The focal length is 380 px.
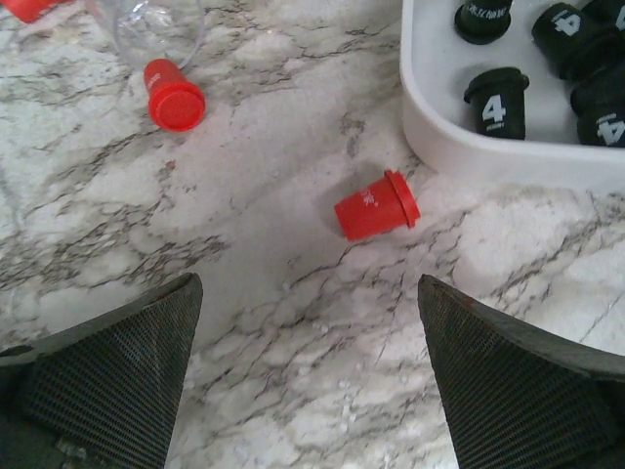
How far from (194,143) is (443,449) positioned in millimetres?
241

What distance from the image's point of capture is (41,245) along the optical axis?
0.248 metres

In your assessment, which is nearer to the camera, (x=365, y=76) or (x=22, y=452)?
(x=22, y=452)

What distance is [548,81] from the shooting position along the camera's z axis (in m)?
0.252

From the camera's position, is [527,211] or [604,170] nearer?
[604,170]

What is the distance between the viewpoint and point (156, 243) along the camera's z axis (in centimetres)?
24.4

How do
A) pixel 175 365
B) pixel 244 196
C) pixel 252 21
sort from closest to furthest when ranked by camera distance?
pixel 175 365 < pixel 244 196 < pixel 252 21

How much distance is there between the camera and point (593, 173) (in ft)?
0.636

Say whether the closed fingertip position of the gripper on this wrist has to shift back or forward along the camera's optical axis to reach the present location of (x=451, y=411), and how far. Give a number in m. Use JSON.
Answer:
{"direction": "back", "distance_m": 0.036}

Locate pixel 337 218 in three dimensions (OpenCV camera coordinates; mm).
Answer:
(16, -11, 241)

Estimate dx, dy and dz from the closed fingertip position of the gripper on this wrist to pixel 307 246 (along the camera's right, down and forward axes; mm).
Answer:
(3, -11, 88)

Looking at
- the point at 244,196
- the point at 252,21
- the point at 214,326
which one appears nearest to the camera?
the point at 214,326

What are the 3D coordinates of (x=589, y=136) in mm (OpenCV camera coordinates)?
(164, -59, 224)

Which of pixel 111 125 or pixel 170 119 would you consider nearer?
pixel 170 119

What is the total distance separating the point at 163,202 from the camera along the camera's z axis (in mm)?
251

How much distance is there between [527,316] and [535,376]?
172 mm

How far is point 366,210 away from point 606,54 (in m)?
0.177

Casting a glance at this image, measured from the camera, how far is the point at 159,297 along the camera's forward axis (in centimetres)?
11.5

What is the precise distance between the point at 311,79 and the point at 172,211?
0.432ft

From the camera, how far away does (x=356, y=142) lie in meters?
0.254

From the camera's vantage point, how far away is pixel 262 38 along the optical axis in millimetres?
279

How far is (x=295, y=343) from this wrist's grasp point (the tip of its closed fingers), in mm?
86

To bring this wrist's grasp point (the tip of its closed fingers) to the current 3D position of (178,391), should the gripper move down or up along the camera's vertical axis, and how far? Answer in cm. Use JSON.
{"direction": "down", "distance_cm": 3.4}

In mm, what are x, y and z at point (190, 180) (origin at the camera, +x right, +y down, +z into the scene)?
(-81, -37, 254)

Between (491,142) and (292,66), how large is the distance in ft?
0.513

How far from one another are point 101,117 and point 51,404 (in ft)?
0.840

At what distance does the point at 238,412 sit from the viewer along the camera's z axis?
8.48 inches
